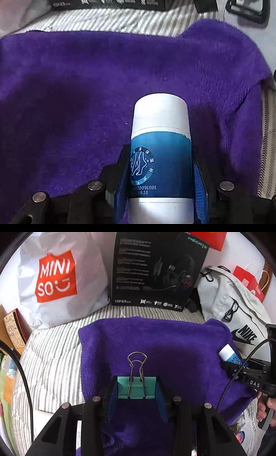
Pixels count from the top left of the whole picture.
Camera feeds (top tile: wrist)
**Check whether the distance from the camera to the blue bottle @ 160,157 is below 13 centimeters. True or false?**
True.

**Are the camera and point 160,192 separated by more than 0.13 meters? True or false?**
False.

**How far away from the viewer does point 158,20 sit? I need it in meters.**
0.220 meters.

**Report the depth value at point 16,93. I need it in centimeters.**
19.7 centimeters.

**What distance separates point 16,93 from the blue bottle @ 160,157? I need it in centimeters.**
19.9 centimeters.

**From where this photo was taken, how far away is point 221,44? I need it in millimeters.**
132 millimeters.

